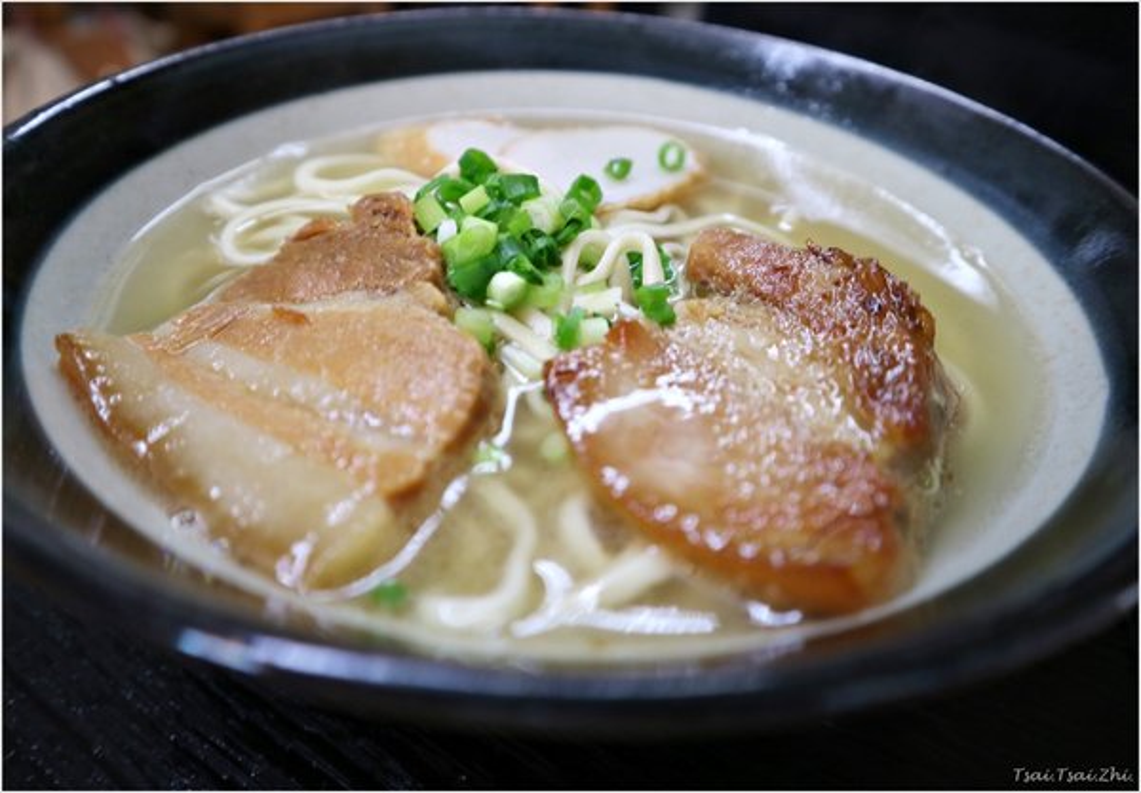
How much distance separates the camera from the surface at x=371, y=274? (in millimetres) A rough figure will do. 290 millimetres
Camera-to-fried pork slice @ x=293, y=421 range? (in millimetres) A rough figure will do. 251 millimetres
Checking: how far is the noodle soup from my camera right now? (in millimetres) A rough figure will do. 263 millimetres
what is distance of the surface at x=605, y=385 to the camera
(in millimetres) A rough figure will do. 260 millimetres
how far the noodle soup @ x=523, y=472 from the fried pork slice @ x=293, y=421
(in millimetres) A rough figure will do. 40 millimetres
I'd like to know which is nearer the camera: the surface at x=790, y=423 or the surface at x=1122, y=588. The surface at x=1122, y=588
How far is the surface at x=790, y=423 from the surface at x=371, y=274? (in millimetres) A rough figure will do. 88 millimetres
